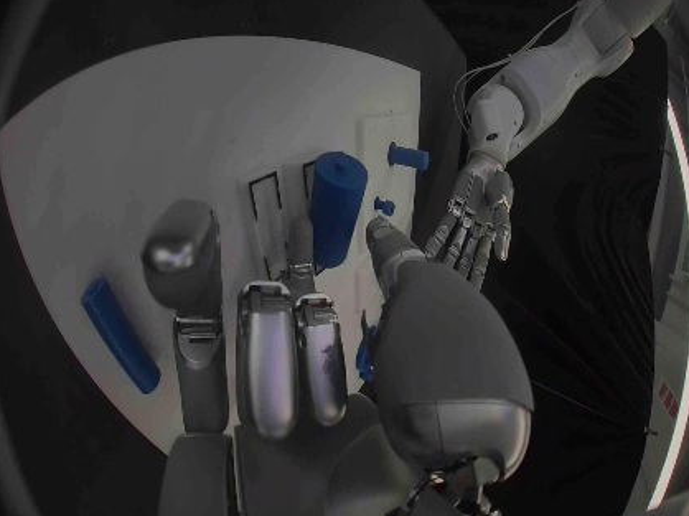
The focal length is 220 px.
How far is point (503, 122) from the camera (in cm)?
28.8
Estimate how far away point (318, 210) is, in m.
0.13
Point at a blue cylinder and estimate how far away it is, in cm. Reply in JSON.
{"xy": [337, 177], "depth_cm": 12.3}
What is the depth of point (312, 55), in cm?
12.8
